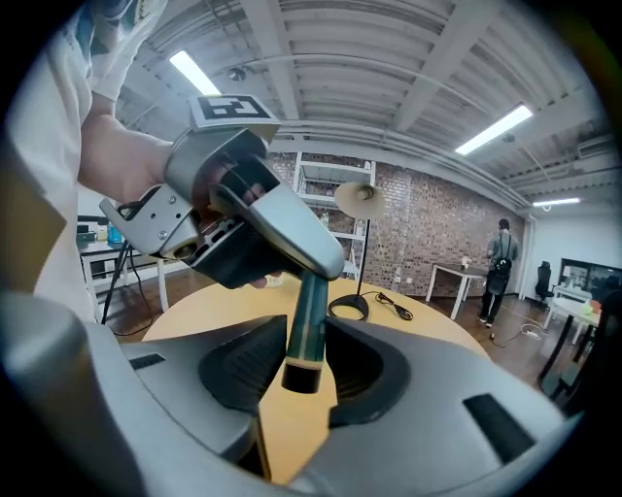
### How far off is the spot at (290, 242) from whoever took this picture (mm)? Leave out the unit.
101

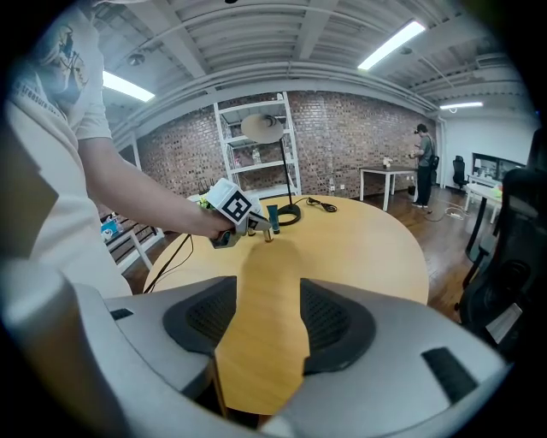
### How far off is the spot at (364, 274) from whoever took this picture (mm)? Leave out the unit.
232

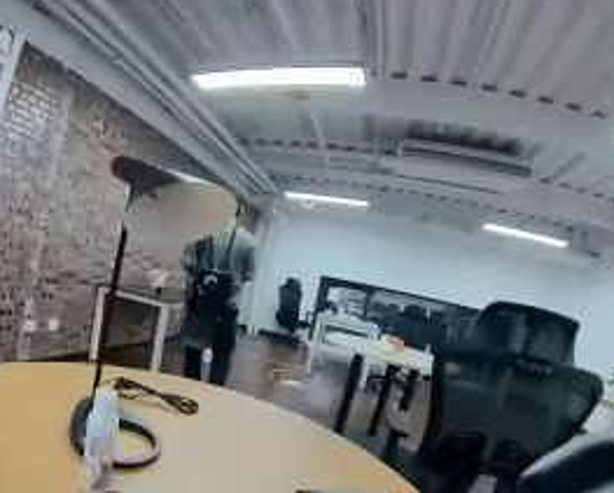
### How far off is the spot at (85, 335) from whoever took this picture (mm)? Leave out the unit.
2632

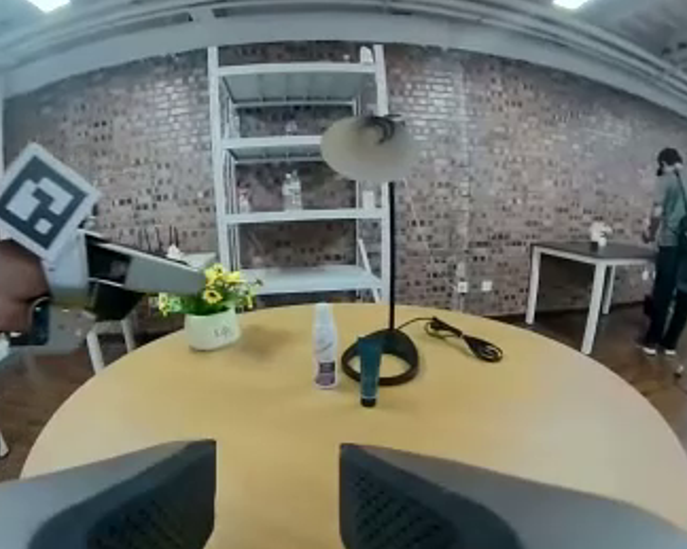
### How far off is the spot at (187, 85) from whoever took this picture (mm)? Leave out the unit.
2105

